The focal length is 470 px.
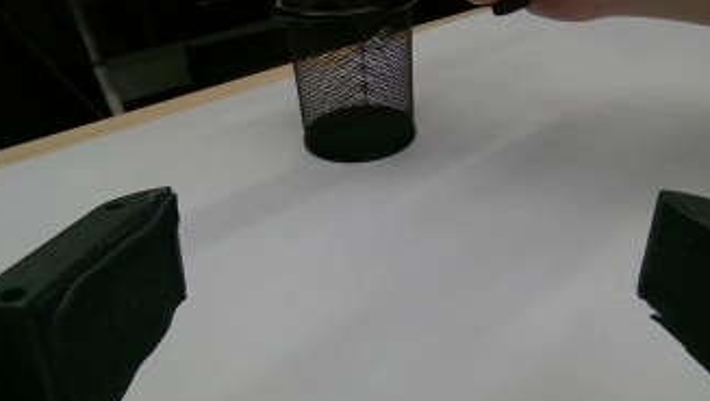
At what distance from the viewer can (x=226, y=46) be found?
1.390 meters

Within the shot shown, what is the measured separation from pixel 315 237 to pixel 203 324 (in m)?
0.074

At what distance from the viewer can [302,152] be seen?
0.341 metres

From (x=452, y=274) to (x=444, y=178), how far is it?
0.087 metres

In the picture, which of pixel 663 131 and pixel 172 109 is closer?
pixel 663 131

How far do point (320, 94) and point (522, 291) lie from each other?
17.4 centimetres

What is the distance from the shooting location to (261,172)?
323 mm

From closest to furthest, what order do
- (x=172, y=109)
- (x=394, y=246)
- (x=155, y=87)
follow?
(x=394, y=246) < (x=172, y=109) < (x=155, y=87)

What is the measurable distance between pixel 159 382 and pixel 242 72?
43.71 inches

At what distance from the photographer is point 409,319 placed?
7.96 inches

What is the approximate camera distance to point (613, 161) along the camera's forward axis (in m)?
0.293

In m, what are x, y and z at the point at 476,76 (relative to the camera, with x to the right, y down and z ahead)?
(0.114, -0.116, 0.435)

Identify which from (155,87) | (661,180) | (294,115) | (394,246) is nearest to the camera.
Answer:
(394,246)

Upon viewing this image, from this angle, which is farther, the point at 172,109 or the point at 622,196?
the point at 172,109

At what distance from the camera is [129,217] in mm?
76

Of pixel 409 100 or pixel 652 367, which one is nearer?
pixel 652 367

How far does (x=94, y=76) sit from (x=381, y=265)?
1.682 metres

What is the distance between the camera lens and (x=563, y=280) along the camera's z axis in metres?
0.212

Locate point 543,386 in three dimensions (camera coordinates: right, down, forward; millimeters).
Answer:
(70, 69, 169)

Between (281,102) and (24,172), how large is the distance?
202mm

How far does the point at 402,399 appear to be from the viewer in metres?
0.171

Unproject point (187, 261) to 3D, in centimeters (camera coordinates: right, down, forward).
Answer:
(-8.7, 3.2, 25.0)

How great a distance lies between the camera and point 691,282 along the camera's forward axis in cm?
7.6
